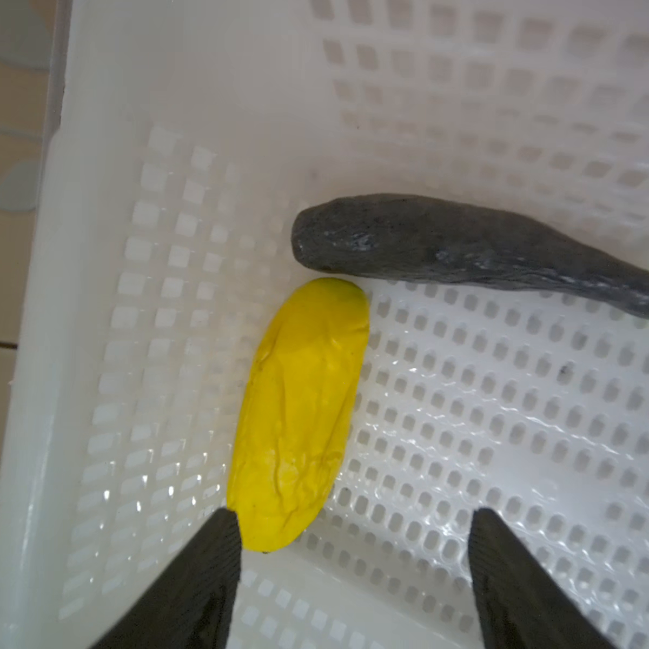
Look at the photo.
Should a gripper that must stay clear of the dark eggplant avoid moving left from the yellow corn, as seen by the camera?
no
If the dark eggplant were nudged slightly to the left from the camera's view, would the dark eggplant and the yellow corn end up further apart or closer together?
closer together
Suppose the photo is turned upside down. Does the yellow corn end up nearer the top than the dark eggplant?
yes
